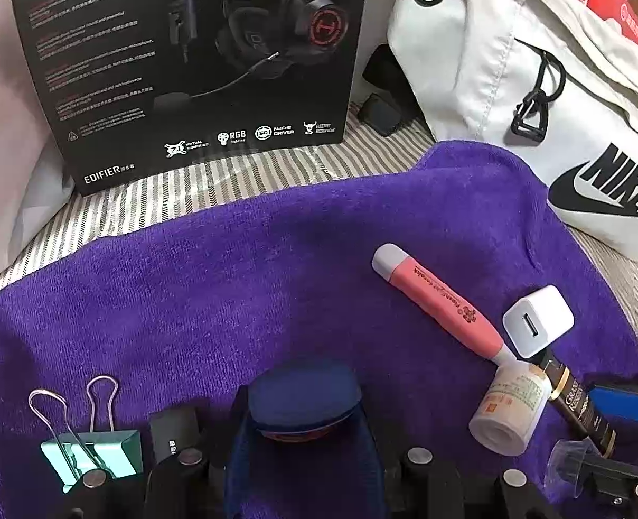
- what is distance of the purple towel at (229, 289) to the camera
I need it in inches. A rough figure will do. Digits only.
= 6
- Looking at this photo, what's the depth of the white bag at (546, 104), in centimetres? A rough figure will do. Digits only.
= 16
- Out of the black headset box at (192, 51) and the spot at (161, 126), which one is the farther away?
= spot at (161, 126)
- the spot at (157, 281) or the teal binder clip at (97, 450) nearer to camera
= teal binder clip at (97, 450)
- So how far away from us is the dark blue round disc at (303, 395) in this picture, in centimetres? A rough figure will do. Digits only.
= 9
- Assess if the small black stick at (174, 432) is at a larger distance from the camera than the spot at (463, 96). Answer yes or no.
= no
